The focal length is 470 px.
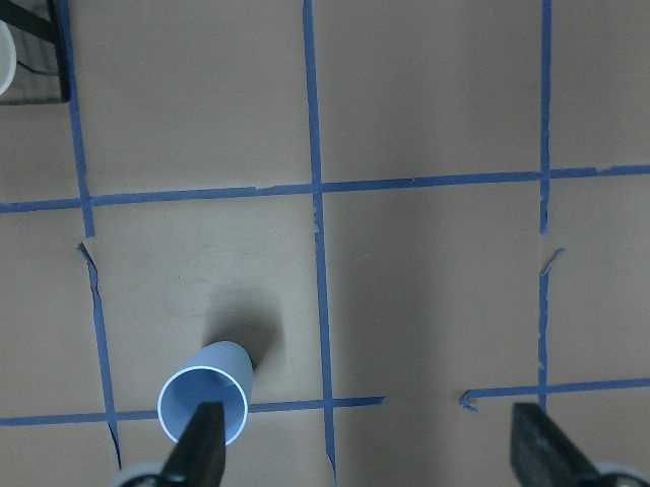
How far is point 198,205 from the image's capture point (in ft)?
1.61

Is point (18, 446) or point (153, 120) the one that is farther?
point (18, 446)

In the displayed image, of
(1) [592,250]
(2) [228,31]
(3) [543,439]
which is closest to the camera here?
(3) [543,439]

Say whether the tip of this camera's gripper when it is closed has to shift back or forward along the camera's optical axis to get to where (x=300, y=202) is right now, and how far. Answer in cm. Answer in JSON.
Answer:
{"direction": "forward", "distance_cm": 33.3}

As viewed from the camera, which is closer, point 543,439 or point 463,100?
point 543,439

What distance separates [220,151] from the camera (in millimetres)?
484

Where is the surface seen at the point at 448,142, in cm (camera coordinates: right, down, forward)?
(12.3, -10.4, 48.8)

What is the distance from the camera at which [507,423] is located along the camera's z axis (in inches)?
20.91

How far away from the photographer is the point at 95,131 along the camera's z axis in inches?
18.84

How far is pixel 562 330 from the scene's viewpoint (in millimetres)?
518

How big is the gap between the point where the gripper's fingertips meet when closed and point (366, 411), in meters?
0.39

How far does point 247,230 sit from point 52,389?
10.99 inches

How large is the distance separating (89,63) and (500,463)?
0.62 m

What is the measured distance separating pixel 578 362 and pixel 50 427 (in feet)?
1.95

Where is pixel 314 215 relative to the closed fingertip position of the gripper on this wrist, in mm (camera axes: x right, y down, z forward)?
(-28, -87, 335)

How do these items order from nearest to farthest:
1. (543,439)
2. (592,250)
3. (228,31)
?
(543,439), (228,31), (592,250)

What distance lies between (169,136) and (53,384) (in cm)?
30.0

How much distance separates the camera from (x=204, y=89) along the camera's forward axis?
47.6 centimetres

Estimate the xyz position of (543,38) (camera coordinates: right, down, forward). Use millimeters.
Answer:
(218, -208, 476)

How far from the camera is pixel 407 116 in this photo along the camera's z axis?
48.3 cm

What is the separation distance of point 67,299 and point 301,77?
341 millimetres

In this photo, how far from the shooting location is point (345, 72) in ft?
1.56

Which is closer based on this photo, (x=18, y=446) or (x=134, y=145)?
(x=134, y=145)

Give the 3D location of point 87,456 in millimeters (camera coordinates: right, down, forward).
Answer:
(-272, 240, 527)

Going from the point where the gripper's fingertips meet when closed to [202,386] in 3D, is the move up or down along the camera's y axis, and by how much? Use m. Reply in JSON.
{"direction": "down", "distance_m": 0.091}

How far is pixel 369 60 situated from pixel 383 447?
1.384ft

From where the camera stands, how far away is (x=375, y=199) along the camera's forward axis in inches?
19.47
